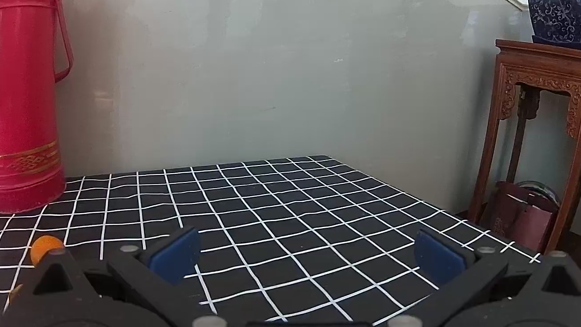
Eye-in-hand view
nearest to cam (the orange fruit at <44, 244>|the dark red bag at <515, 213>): The orange fruit.
